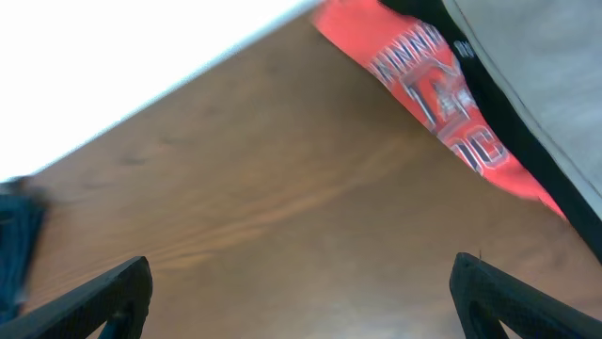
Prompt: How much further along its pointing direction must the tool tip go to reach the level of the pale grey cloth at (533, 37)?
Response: Estimated 33.5 centimeters.

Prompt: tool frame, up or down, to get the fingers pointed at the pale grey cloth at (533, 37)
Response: Shift up.

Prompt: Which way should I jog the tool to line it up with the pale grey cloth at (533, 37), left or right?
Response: Hmm, right.

